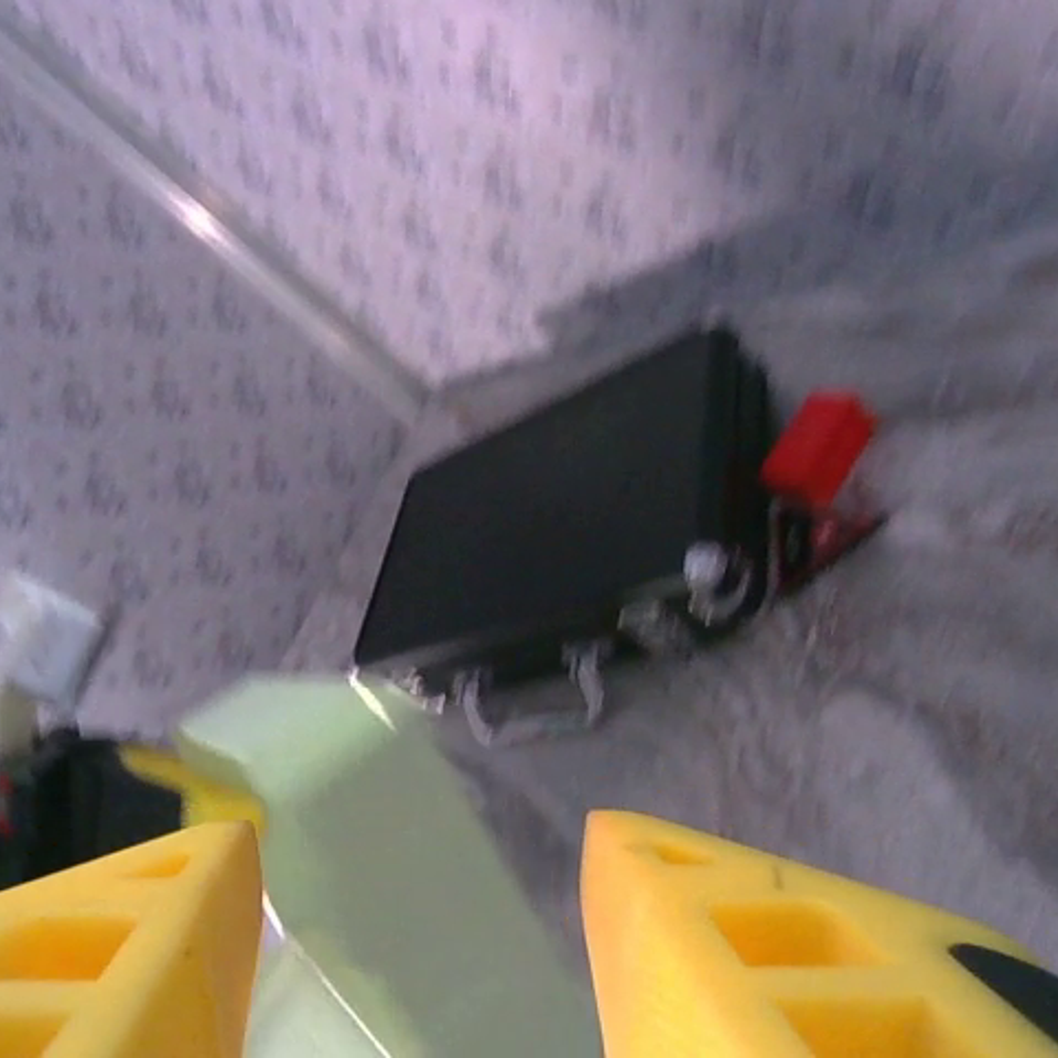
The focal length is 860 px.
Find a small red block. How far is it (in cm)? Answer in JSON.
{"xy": [810, 463], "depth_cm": 46.5}
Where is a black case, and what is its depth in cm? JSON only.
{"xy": [554, 523], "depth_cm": 53.9}
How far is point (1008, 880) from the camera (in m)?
0.315
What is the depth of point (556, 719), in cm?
52.2
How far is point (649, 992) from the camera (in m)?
0.069
